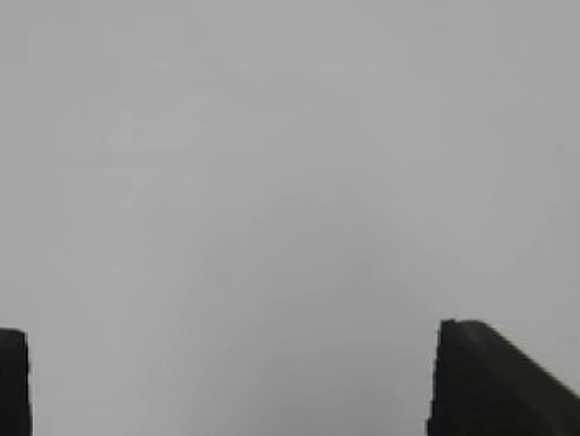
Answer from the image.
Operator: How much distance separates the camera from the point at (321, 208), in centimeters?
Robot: Approximately 41.8 cm.
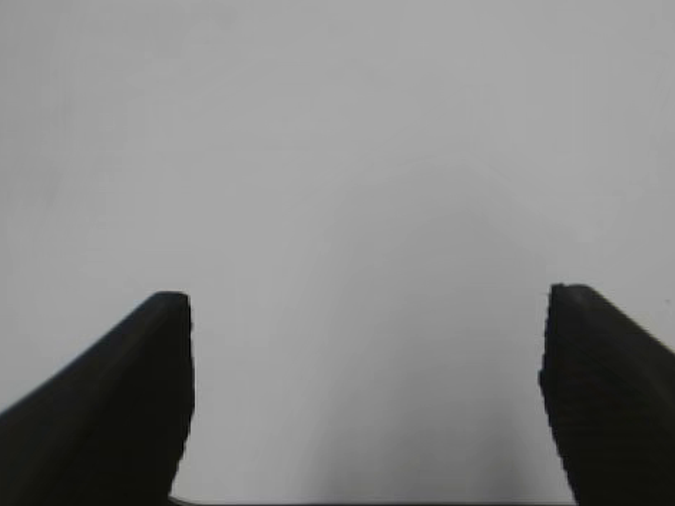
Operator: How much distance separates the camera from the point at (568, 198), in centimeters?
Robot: Approximately 40.4 cm.
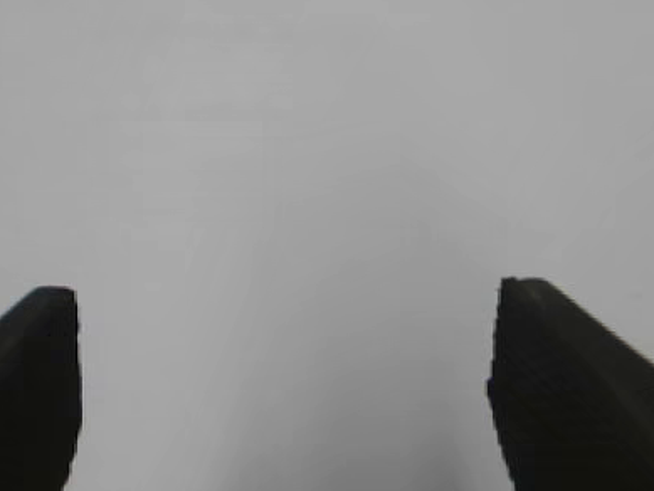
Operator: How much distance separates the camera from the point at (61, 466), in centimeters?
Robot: Approximately 11.4 cm.
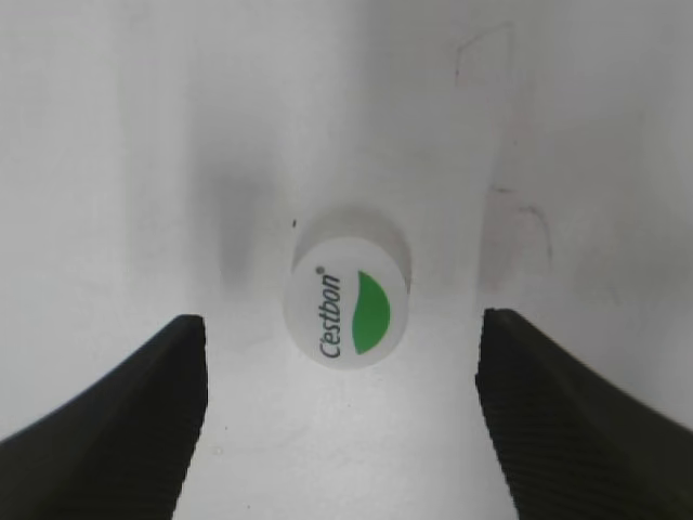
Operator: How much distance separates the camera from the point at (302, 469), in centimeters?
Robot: Approximately 15.0 cm.
